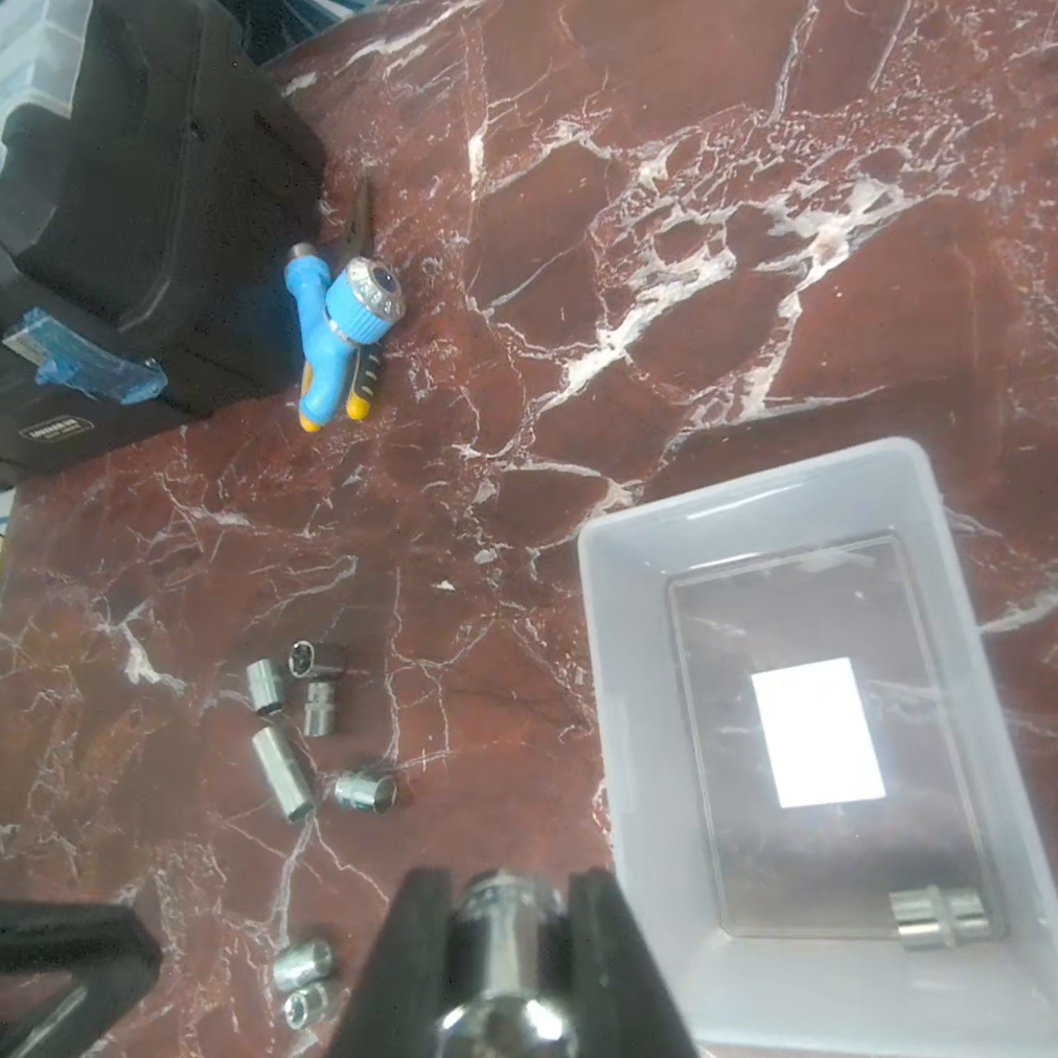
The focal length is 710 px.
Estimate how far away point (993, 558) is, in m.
0.248
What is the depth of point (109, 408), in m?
0.469
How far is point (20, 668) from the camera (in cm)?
54.7
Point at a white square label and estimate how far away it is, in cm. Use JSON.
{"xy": [813, 732], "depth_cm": 26.0}
